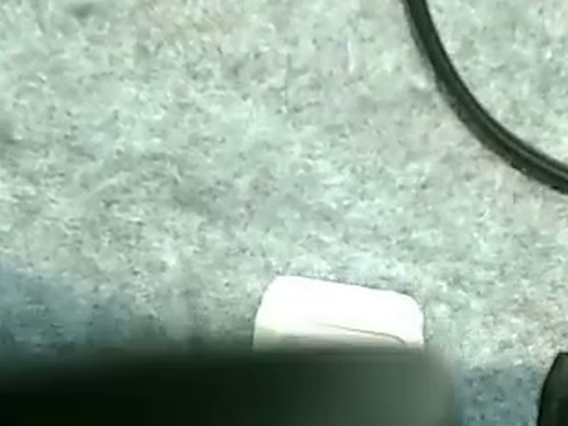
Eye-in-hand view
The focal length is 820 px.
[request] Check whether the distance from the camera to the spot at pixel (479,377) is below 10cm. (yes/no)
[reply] No.
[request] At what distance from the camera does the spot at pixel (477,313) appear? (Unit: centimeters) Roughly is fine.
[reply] 15cm.
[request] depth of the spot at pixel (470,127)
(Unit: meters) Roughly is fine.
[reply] 0.15m.
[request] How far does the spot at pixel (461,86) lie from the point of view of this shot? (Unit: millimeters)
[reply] 141mm.
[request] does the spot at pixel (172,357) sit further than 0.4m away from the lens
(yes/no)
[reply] No.
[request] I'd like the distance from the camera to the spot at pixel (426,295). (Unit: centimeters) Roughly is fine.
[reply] 15cm.
